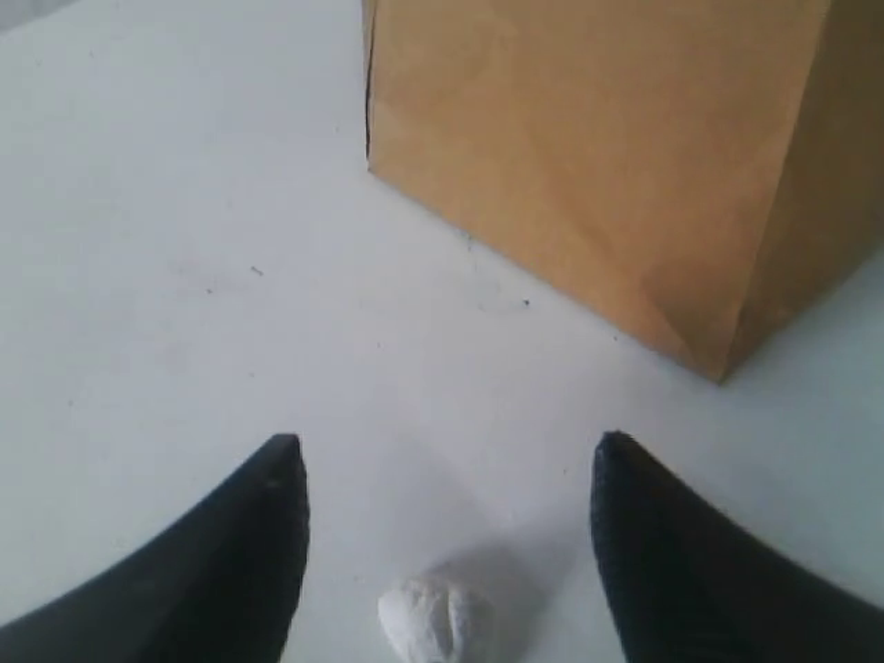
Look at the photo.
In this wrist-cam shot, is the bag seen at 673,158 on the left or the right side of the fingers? right
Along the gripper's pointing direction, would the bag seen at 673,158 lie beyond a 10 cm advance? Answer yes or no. no
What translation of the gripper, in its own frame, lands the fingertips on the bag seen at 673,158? right: 4.7 cm; up: 5.0 cm; forward: 4.2 cm
